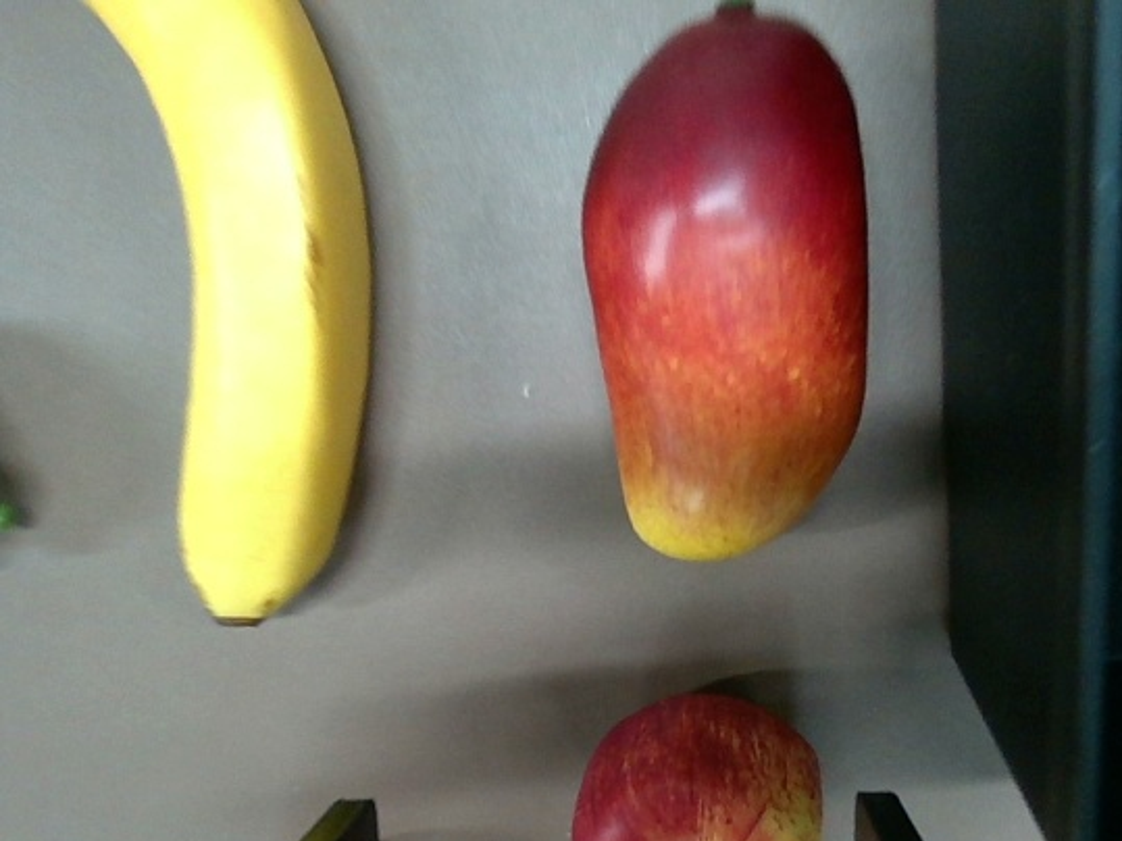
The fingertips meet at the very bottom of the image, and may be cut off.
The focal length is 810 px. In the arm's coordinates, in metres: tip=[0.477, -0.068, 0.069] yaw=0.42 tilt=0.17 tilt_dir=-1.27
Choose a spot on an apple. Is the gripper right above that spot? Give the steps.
Apple: at (700, 796)
Going straight down, the gripper lands at: (642, 654)
Gap right in the picture: about 0.017 m
Gap up in the picture: about -0.013 m
Picture right, in the arm's axes = (cos(yaw), sin(yaw)) = (cos(0.42), sin(0.42)) = (0.913, 0.408)
Picture up, in the arm's axes = (-sin(yaw), cos(yaw)) = (-0.408, 0.913)
Move = gap right * picture right + gap up * picture up = 0.017 * (0.913, 0.408) + (-0.013) * (-0.408, 0.913) = (0.021, -0.005) m
Goal = tip + move = (0.477, -0.068) + (0.021, -0.005) = (0.498, -0.073) m
Length of the move = sqrt(0.021^2 + (-0.005)^2) = 0.022 m
Lined up (within 0.02 m)? 0.022 >= 0.02, so no
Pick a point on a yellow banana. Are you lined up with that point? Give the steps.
Yellow banana: at (234, 71)
Going straight down, the gripper lands at: (642, 654)
Gap right in the picture: about -0.080 m
Gap up in the picture: about 0.150 m
Picture right, in the arm's axes = (cos(yaw), sin(yaw)) = (cos(0.42), sin(0.42)) = (0.913, 0.408)
Picture up, in the arm's axes = (-sin(yaw), cos(yaw)) = (-0.408, 0.913)
Move = gap right * picture right + gap up * picture up = -0.080 * (0.913, 0.408) + 0.150 * (-0.408, 0.913) = (-0.134, 0.104) m
Goal = tip + move = (0.477, -0.068) + (-0.134, 0.104) = (0.343, 0.036) m
Length of the move = sqrt((-0.134)^2 + 0.104^2) = 0.170 m
Lined up (within 0.02 m)? 0.170 >= 0.02, so no
